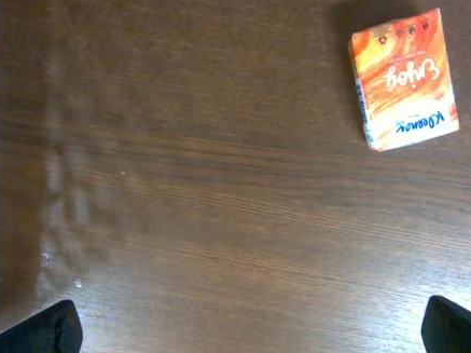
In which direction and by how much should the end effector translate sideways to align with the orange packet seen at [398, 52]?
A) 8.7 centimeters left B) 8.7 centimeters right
B
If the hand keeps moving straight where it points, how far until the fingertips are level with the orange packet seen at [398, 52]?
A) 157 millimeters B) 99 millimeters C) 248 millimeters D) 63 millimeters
A
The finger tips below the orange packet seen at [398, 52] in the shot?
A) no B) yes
B
